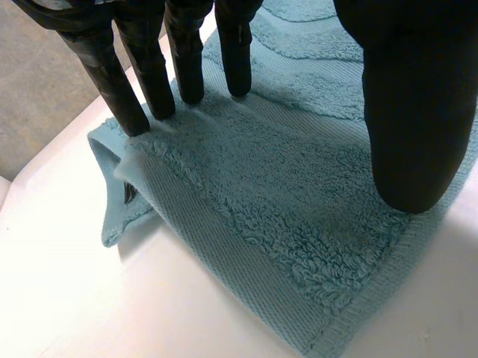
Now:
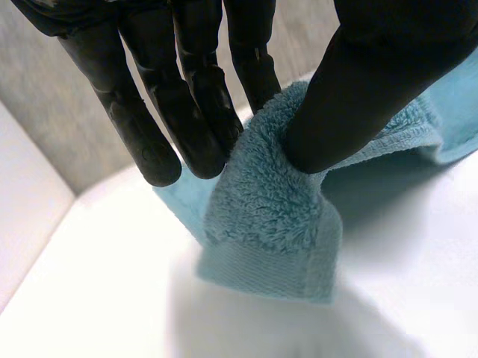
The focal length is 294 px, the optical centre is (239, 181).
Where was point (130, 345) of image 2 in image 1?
[78, 279]
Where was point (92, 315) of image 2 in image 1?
[43, 271]
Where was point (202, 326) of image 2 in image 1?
[135, 240]
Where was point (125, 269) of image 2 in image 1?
[66, 225]
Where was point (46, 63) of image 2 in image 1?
out of view
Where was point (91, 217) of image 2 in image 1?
[28, 194]
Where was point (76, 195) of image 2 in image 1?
[10, 181]
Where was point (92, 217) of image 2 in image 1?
[29, 194]
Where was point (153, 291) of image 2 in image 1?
[92, 232]
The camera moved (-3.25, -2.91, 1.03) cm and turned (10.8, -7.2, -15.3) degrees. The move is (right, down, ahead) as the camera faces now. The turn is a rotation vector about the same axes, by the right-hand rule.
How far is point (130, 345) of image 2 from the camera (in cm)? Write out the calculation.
Same point in image 1: (78, 279)
Lens distortion: small
Corrected for the turn = (78, 279) rotated by (-10.8, 7.2, 15.3) degrees = (87, 293)
Parallax in y = 293 - 345 = -52 px
Pixels from centre = 293 - 181 = 112 px
Depth = (focal length * move down - pixels from centre * move ahead) / parallax = (294 * (-2.91) - 112 * 1.03) / (-52) = (-855.54 - 115.36) / (-52) = -970.9 / (-52) = 18.7 cm
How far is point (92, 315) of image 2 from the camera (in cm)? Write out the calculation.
Same point in image 1: (43, 271)
Lens distortion: small
Corrected for the turn = (43, 271) rotated by (-10.8, 7.2, 15.3) degrees = (60, 274)
Parallax in y = 274 - 315 = -41 px
Pixels from centre = 274 - 181 = 93 px
Depth = (focal length * move down - pixels from centre * move ahead) / parallax = (294 * (-2.91) - 93 * 1.03) / (-41) = (-855.54 - 95.79) / (-41) = -951.33 / (-41) = 23.2 cm
